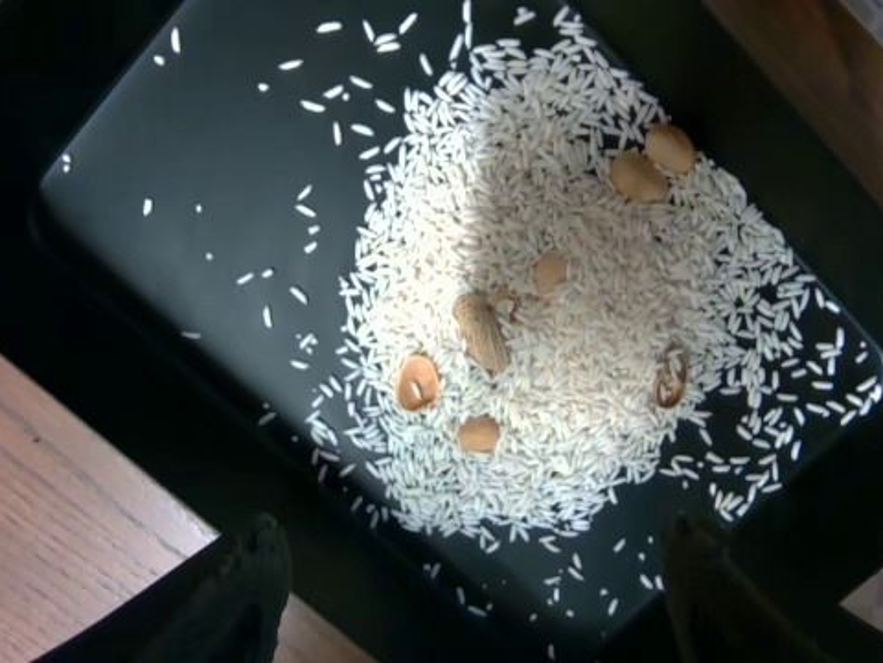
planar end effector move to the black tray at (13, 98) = Left: 12 cm; up: 6 cm
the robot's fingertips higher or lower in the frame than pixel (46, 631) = Higher
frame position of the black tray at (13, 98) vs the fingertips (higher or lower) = Higher
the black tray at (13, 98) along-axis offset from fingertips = 10 cm
